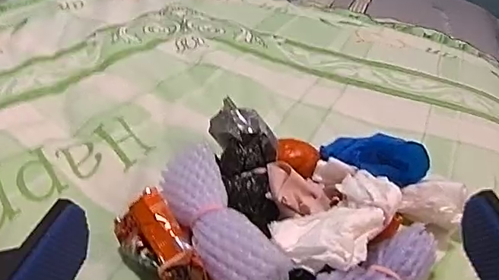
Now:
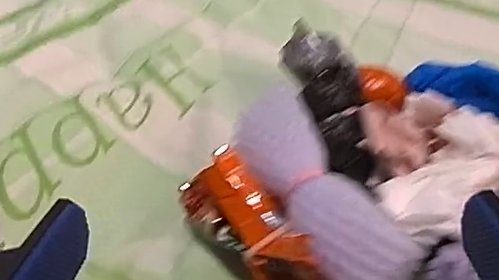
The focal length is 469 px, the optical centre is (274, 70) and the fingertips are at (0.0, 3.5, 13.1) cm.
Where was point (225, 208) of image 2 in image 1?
[147, 234]
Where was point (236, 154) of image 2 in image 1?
[159, 193]
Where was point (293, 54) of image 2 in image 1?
[221, 123]
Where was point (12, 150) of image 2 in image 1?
out of view
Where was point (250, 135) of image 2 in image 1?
[172, 179]
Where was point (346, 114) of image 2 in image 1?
[258, 172]
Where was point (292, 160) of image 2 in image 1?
[200, 197]
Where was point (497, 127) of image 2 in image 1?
[387, 185]
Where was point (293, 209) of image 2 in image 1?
[197, 234]
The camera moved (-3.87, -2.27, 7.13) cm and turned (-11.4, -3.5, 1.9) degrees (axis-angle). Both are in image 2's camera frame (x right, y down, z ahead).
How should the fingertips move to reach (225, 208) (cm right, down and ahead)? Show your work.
Match in image 1: (147, 234)
Lens distortion: too large to triangulate
Depth ≈ 24.7 cm
Right of the camera ≈ -2.7 cm
Down from the camera ≈ 7.5 cm
From the fingertips = (right, down, depth) - fingertips = (-2.7, 7.5, 24.7) - (0.0, 3.5, 13.1) = (-2.7, 4.0, 11.6) cm
Between the fingers? no
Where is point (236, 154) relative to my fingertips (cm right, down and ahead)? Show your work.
Match in image 1: (159, 193)
Lens distortion: too large to triangulate
Depth ≈ 26.6 cm
Right of the camera = (x - centre x) * depth / focal length = (236 - 274) * 26.6 / 469 = -2.2 cm
Down from the camera = (y - centre y) * depth / focal length = (154 - 70) * 26.6 / 469 = 4.8 cm
From the fingertips = (right, down, depth) - fingertips = (-2.2, 4.8, 26.6) - (0.0, 3.5, 13.1) = (-2.2, 1.3, 13.5) cm
Between the fingers? no
